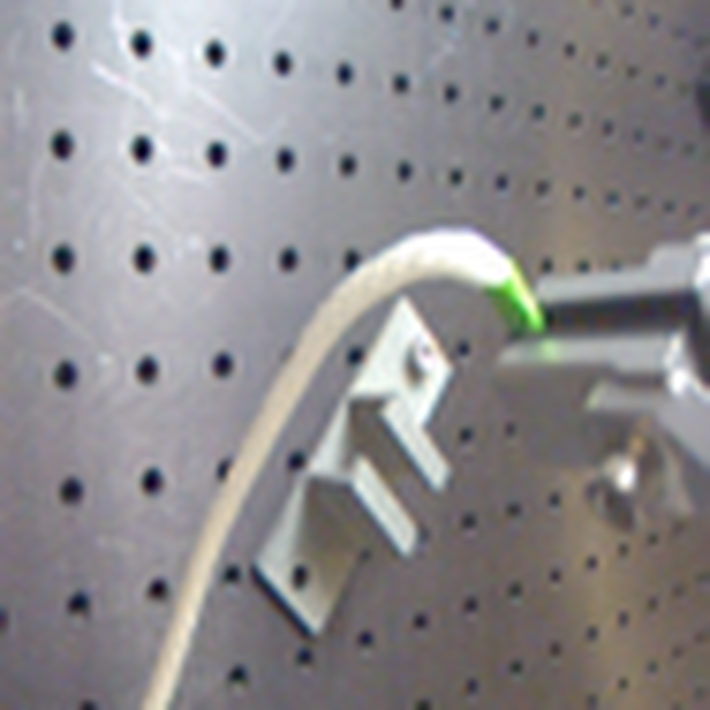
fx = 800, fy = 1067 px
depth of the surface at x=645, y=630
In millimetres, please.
359
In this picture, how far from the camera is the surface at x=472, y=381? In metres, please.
0.294
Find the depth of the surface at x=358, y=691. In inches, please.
10.3
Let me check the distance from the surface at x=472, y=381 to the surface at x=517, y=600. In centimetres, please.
7.0
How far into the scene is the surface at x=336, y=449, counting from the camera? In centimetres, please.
25.4
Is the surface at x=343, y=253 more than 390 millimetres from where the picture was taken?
nope
